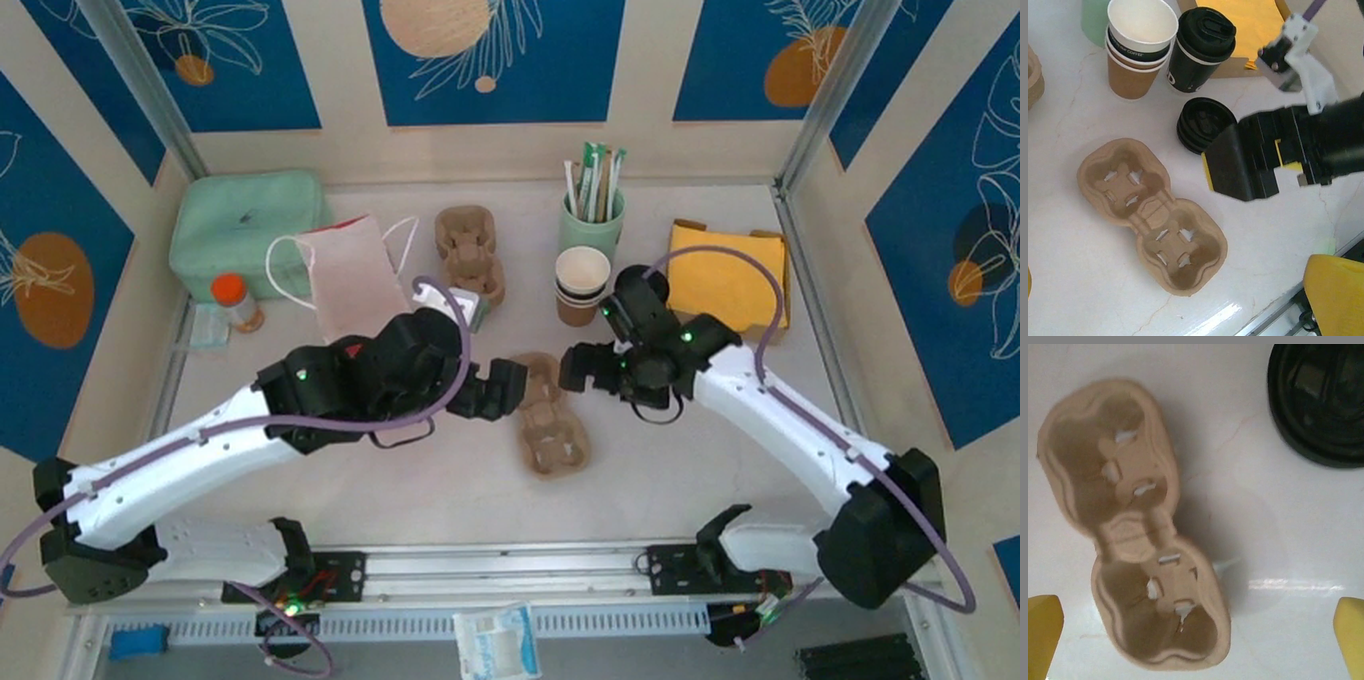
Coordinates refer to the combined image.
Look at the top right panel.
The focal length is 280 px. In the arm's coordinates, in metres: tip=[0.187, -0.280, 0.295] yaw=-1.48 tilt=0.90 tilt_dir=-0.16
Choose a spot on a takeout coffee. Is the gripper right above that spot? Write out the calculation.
Takeout coffee: pixel (1200, 50)
Where the gripper would land: (1101, 282)
Gap right in the image: about 0.100 m
Gap up in the image: about 0.288 m
Image right, in the arm's axes = (cos(yaw), sin(yaw)) = (cos(-1.48), sin(-1.48)) = (0.091, -0.996)
Image up, in the arm's axes = (-sin(yaw), cos(yaw)) = (0.996, 0.091)
Move = gap right * image right + gap up * image up = 0.100 * (0.091, -0.996) + 0.288 * (0.996, 0.091) = (0.296, -0.073) m
New position = tip + move = (0.187, -0.280) + (0.296, -0.073) = (0.483, -0.353) m
Length of the move = sqrt(0.296^2 + (-0.073)^2) = 0.305 m
Lined up (within 0.02 m)? 0.305 >= 0.02, so no
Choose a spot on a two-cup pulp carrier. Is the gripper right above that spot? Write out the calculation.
Two-cup pulp carrier: pixel (1151, 213)
Where the gripper would land: (1101, 282)
Gap right in the image: about 0.051 m
Gap up in the image: about 0.079 m
Image right, in the arm's axes = (cos(yaw), sin(yaw)) = (cos(-1.48), sin(-1.48)) = (0.091, -0.996)
Image up, in the arm's axes = (-sin(yaw), cos(yaw)) = (0.996, 0.091)
Move = gap right * image right + gap up * image up = 0.051 * (0.091, -0.996) + 0.079 * (0.996, 0.091) = (0.083, -0.044) m
New position = tip + move = (0.187, -0.280) + (0.083, -0.044) = (0.270, -0.324) m
Length of the move = sqrt(0.083^2 + (-0.044)^2) = 0.094 m
Lined up (within 0.02 m)? 0.094 >= 0.02, so no
